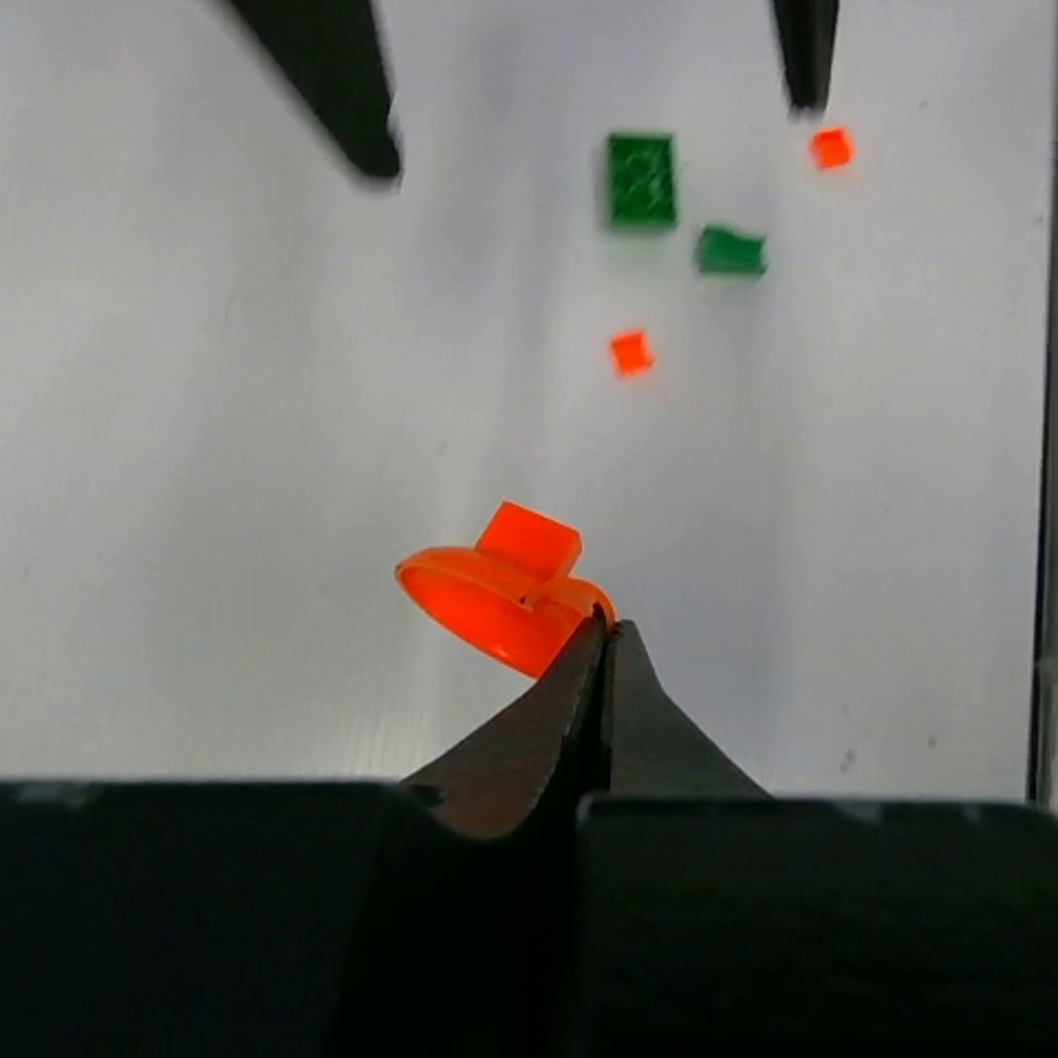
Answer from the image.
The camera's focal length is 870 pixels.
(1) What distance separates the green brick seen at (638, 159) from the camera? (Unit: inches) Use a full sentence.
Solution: The distance between the lens and the green brick seen at (638, 159) is 15.7 inches.
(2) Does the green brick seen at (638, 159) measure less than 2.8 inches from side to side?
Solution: yep
